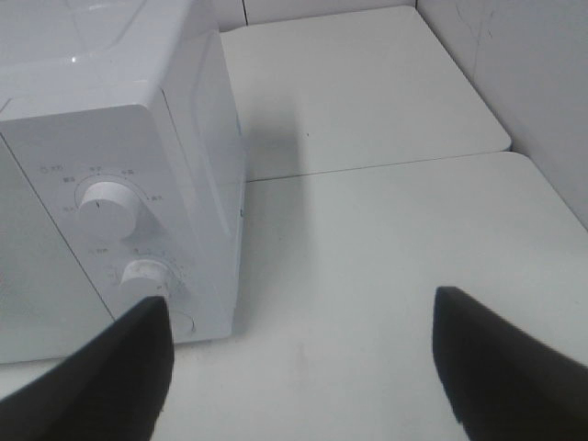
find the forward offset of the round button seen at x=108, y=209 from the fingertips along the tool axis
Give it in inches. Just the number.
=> 6.5
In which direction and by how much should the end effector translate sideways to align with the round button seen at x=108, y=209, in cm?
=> left by 11.1
